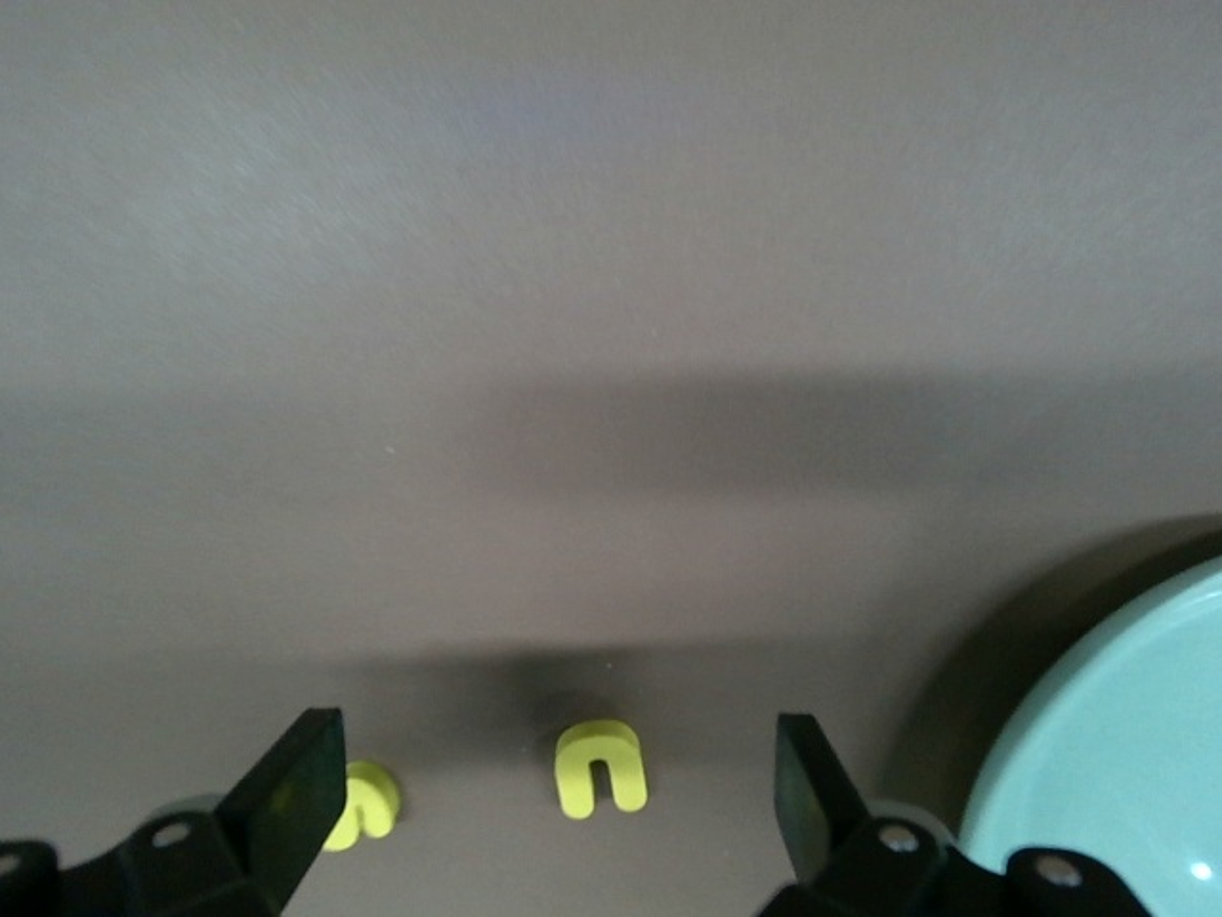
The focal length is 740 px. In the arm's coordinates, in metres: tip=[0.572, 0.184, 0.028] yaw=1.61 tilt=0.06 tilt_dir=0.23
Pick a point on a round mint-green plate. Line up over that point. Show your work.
Round mint-green plate: pixel (1104, 765)
Spot straight below the gripper: (572, 662)
Error right in the picture: about 0.144 m
Error up in the picture: about -0.030 m
Picture right, in the arm's axes = (cos(yaw), sin(yaw)) = (cos(1.61), sin(1.61)) = (-0.039, 0.999)
Picture up, in the arm's axes = (-sin(yaw), cos(yaw)) = (-0.999, -0.039)
Move = error right * picture right + error up * picture up = 0.144 * (-0.039, 0.999) + (-0.030) * (-0.999, -0.039) = (0.024, 0.145) m
New position = tip + move = (0.572, 0.184) + (0.024, 0.145) = (0.596, 0.329) m
Distance to move = sqrt(0.024^2 + 0.145^2) = 0.147 m
Already lined up (within 0.02 m)? 0.147 >= 0.02, so no
